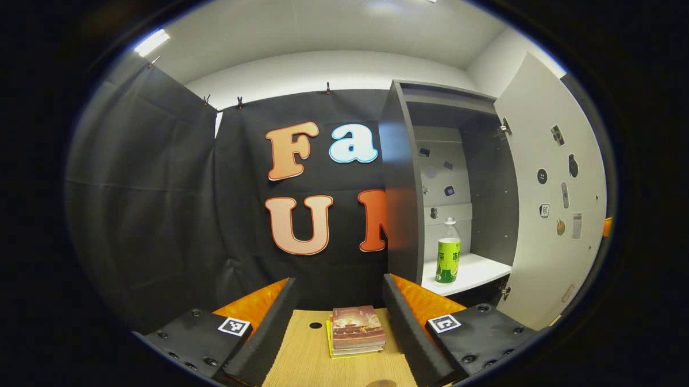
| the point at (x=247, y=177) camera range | 89.3 cm |
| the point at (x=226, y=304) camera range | 61.5 cm |
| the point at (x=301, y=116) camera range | 91.8 cm |
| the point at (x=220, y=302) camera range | 58.5 cm |
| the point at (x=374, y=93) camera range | 92.0 cm |
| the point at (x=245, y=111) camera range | 93.4 cm |
